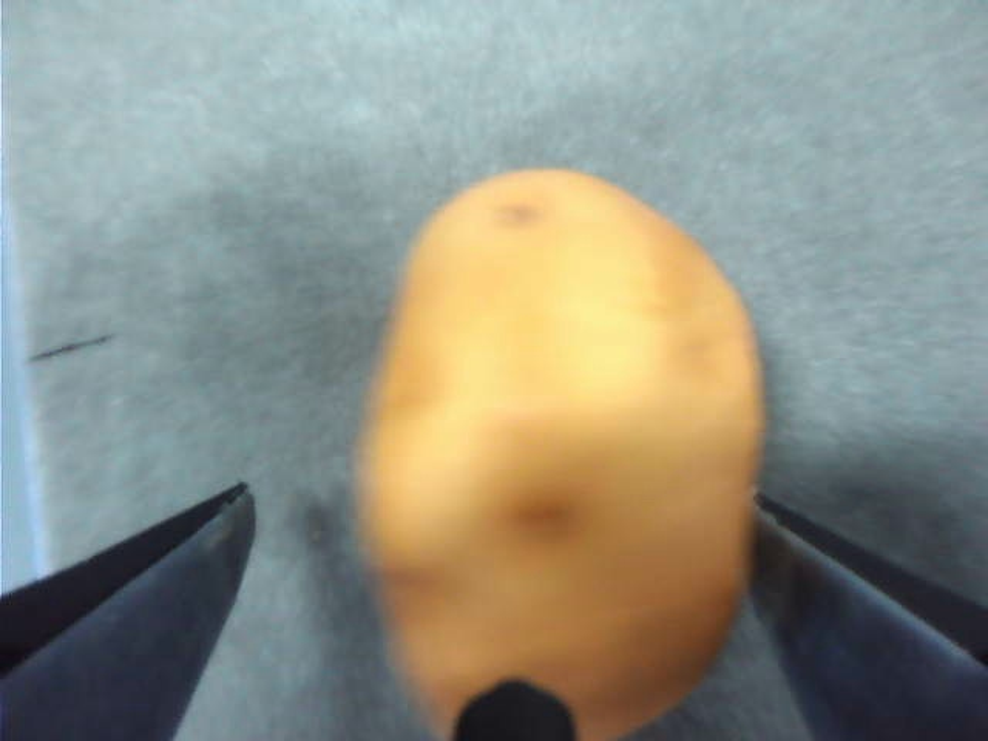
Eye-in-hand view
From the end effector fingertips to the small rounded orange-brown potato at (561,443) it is 0.037 meters.
